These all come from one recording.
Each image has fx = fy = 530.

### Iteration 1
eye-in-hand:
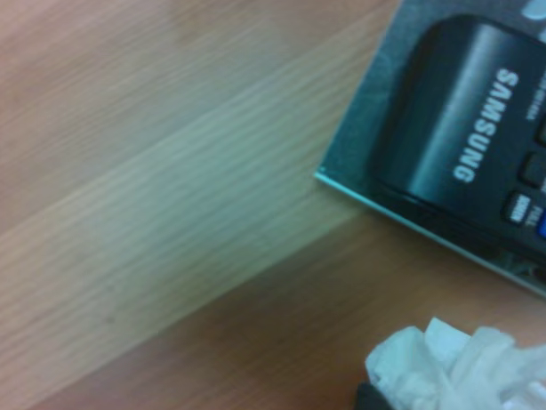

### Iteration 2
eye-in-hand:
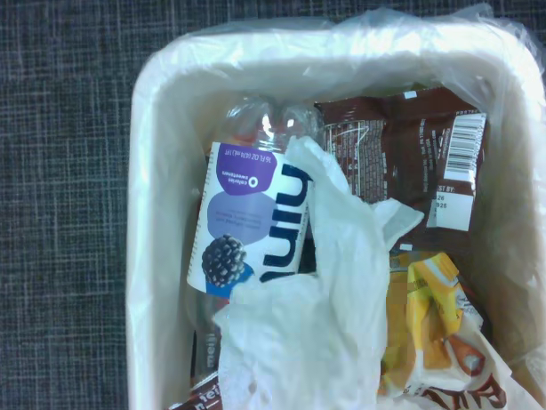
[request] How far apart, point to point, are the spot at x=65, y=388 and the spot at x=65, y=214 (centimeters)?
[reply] about 10.0 cm
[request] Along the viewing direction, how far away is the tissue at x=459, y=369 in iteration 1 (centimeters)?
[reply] about 14.1 cm
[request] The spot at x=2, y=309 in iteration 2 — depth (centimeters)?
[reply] about 31.3 cm
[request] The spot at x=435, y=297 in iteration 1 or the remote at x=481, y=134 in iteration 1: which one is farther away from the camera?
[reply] the spot at x=435, y=297 in iteration 1
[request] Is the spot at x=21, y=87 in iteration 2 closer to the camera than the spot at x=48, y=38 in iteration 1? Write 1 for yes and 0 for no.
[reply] 0
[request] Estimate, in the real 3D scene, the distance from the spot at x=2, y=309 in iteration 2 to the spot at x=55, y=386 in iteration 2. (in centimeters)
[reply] about 5.4 cm
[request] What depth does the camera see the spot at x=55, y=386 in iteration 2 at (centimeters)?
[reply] about 30.9 cm
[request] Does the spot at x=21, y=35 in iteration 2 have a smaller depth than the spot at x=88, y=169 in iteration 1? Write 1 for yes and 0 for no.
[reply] 0
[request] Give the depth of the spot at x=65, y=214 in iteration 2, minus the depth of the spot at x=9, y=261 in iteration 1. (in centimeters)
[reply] 16.3 cm
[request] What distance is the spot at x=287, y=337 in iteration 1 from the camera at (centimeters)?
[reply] about 15.0 cm
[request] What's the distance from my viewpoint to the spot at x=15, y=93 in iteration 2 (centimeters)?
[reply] about 31.5 cm
